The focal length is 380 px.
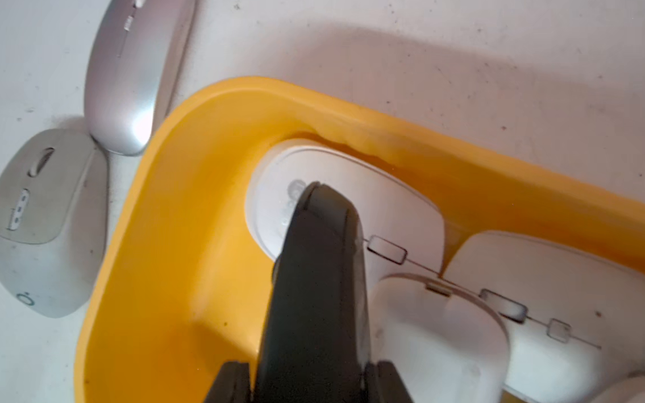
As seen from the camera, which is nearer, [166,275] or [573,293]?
[573,293]

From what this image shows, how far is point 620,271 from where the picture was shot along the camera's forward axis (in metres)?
0.150

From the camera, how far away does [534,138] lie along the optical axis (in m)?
0.187

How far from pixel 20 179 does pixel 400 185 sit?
0.733 ft

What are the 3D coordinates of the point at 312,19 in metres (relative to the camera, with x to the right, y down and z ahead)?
(-0.007, -0.102, 0.219)

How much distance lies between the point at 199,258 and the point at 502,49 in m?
0.194

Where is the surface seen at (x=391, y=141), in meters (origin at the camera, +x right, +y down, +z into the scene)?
(0.027, -0.023, 0.152)

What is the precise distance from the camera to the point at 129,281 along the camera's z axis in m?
0.180

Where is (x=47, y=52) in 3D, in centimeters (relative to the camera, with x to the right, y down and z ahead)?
(-20.4, -10.3, 27.0)

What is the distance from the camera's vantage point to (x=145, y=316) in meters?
0.193

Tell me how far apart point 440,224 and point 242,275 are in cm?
11.3

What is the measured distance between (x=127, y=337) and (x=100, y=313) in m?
0.022

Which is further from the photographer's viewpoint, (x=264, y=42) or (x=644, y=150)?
(x=264, y=42)

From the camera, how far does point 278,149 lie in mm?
192

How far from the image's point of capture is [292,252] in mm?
108

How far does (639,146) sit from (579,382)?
0.337ft

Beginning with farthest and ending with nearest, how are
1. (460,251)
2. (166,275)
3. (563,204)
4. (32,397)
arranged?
(32,397) > (166,275) > (460,251) > (563,204)

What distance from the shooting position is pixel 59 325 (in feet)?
0.837

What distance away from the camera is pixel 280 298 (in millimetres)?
101

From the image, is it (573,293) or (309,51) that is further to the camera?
(309,51)

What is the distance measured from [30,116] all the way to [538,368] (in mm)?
339

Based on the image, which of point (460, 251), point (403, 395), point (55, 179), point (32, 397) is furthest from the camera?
point (32, 397)

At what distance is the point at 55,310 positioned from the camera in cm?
24.3
